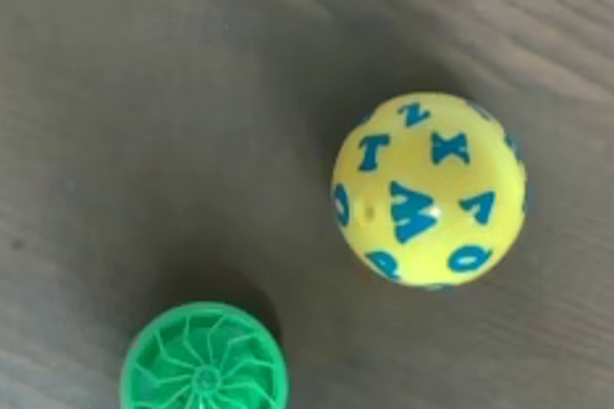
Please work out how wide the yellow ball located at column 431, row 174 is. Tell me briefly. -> 60 mm
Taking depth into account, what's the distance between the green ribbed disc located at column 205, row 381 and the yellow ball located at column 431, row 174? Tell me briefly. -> Just about 94 mm.
